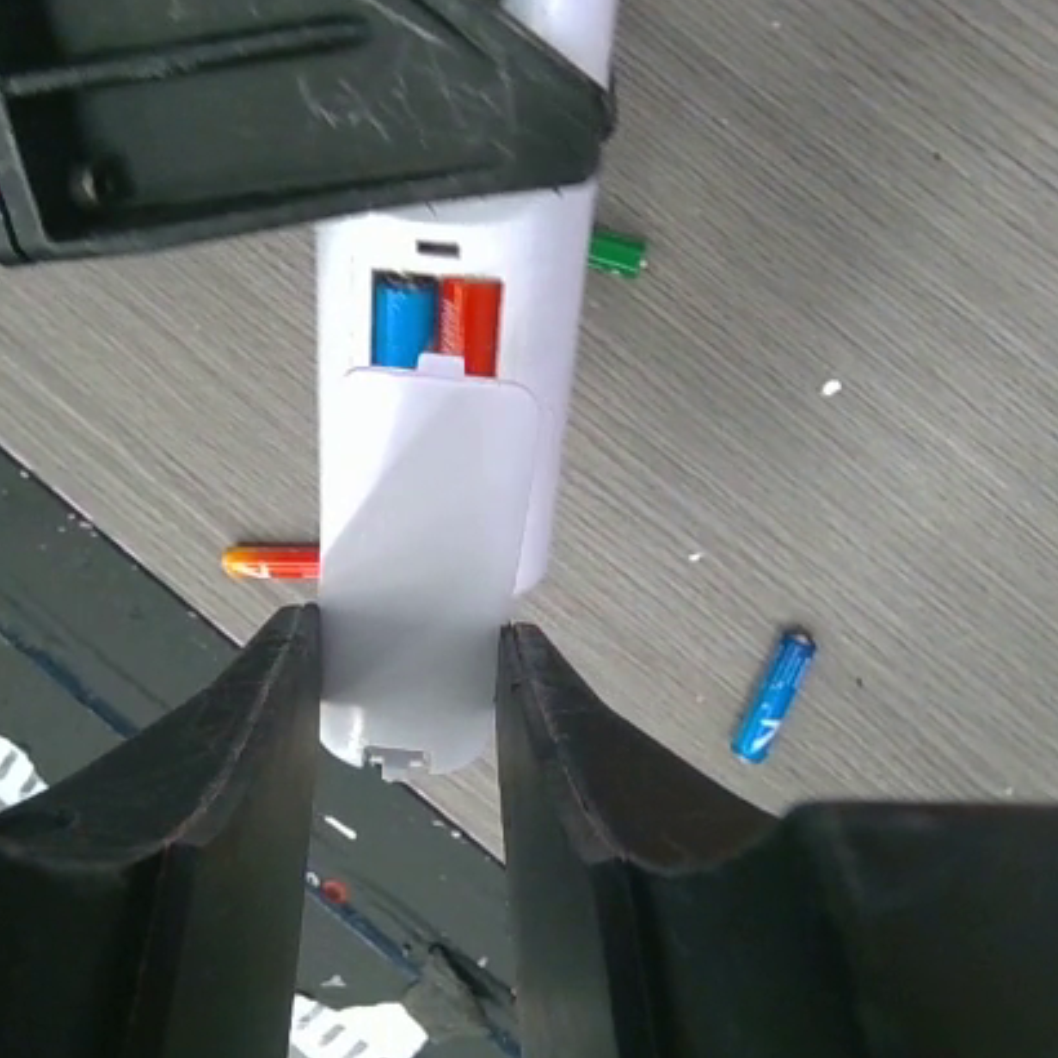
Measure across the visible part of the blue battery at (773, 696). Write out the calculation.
Real size ≈ 4.3 cm
Opposite edges: (744, 760), (803, 634)
Size in the image = √((803 - 744)² + (760 - 634)²) = 139 px
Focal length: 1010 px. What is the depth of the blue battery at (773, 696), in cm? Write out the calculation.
Distance = focal length × real size / size in the image = 1010 × 4.3 / 139 = 31.2 cm
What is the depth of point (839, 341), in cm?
27.4
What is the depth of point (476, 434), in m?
0.128
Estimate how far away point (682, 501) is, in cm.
29.8
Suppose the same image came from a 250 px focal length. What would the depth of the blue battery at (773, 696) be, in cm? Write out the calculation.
Distance = focal length × real size / size in the image = 250 × 4.3 / 139 = 7.7 cm
